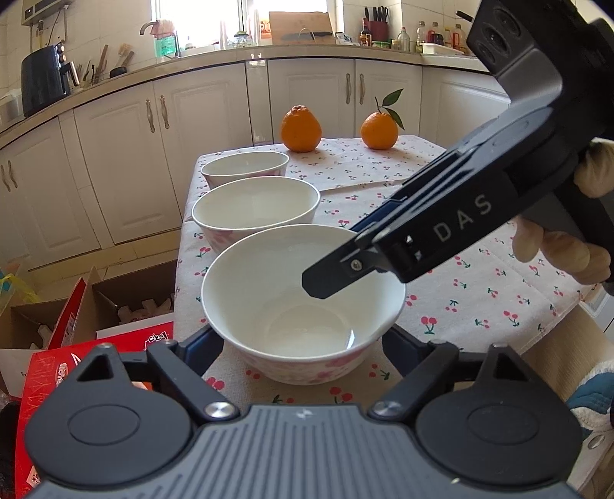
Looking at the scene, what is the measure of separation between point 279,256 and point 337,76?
117.2 cm

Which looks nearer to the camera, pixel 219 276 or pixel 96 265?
pixel 219 276

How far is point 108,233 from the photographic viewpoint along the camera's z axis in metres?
1.126

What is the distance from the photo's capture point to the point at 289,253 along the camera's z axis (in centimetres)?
18.9

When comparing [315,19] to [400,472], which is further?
[315,19]

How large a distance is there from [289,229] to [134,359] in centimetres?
12.7

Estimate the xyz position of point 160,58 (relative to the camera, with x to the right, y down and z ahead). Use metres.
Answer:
(-0.768, -1.065, 1.105)

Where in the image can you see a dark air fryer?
(42, 83)

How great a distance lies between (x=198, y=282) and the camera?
9.40 inches

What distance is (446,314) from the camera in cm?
19.5

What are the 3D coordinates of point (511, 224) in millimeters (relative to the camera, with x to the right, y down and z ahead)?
(276, -46, 307)

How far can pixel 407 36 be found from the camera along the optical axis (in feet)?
3.719

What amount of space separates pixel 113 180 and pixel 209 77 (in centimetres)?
59.5

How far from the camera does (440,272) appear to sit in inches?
9.21

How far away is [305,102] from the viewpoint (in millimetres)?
1086

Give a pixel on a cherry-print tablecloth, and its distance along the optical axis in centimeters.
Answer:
[480, 292], 21.1 centimeters

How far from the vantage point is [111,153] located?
93.7 centimetres

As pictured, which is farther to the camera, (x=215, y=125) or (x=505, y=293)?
(x=215, y=125)

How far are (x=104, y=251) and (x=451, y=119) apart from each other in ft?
5.729
